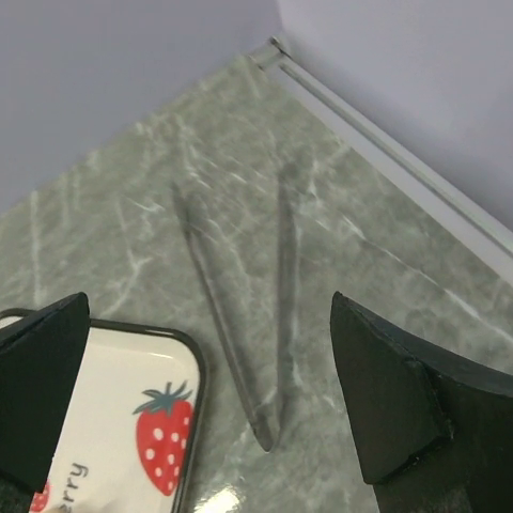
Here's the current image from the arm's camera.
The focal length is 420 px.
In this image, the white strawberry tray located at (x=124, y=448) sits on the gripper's left.
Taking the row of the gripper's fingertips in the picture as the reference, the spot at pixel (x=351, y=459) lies below it.
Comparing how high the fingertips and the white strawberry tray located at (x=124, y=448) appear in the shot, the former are higher.
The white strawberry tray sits 35 cm from the camera.
